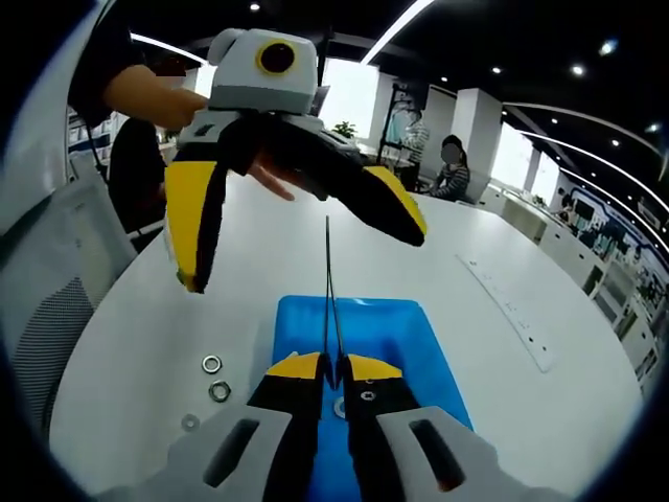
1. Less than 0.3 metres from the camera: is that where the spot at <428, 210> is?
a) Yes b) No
b
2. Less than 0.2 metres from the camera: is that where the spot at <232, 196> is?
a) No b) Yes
a
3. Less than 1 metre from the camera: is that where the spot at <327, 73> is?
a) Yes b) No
b
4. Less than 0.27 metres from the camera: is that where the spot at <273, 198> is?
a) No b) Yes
a
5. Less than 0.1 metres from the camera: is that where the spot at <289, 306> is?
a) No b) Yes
a
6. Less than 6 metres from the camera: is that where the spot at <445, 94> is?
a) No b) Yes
b
